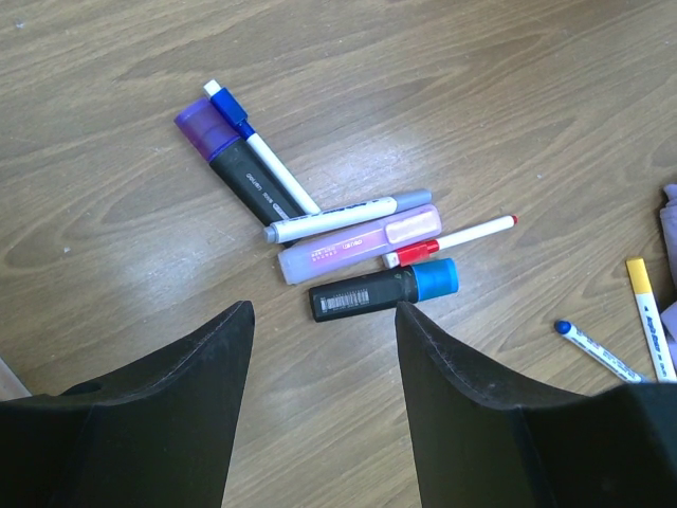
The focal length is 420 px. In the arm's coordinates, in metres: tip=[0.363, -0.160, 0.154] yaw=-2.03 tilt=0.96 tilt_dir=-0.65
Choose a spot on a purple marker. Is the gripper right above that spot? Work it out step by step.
Purple marker: at (346, 248)
Going straight down, the gripper lands at: (281, 298)
Gap right in the image ≈ 0.042 m
Gap up in the image ≈ 0.034 m
Image right, in the arm's axes = (cos(yaw), sin(yaw)) = (cos(-2.03), sin(-2.03)) = (-0.443, -0.896)
Image up, in the arm's axes = (-sin(yaw), cos(yaw)) = (0.896, -0.443)
Move = gap right * image right + gap up * image up = 0.042 * (-0.443, -0.896) + 0.034 * (0.896, -0.443) = (0.012, -0.053) m
New position = tip + move = (0.363, -0.160) + (0.012, -0.053) = (0.375, -0.213) m
Distance to move = sqrt(0.012^2 + (-0.053)^2) = 0.054 m
Lined up (within 0.02 m)? 0.054 >= 0.02, so no
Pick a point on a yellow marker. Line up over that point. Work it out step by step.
Yellow marker: at (636, 265)
Going straight down, the gripper lands at: (281, 298)
Gap right in the image ≈ 0.299 m
Gap up in the image ≈ 0.024 m
Image right, in the arm's axes = (cos(yaw), sin(yaw)) = (cos(-2.03), sin(-2.03)) = (-0.443, -0.896)
Image up, in the arm's axes = (-sin(yaw), cos(yaw)) = (0.896, -0.443)
Move = gap right * image right + gap up * image up = 0.299 * (-0.443, -0.896) + 0.024 * (0.896, -0.443) = (-0.111, -0.279) m
New position = tip + move = (0.363, -0.160) + (-0.111, -0.279) = (0.252, -0.439) m
Distance to move = sqrt((-0.111)^2 + (-0.279)^2) = 0.300 m
Lined up before moving (within 0.02 m)? 0.300 >= 0.02, so no
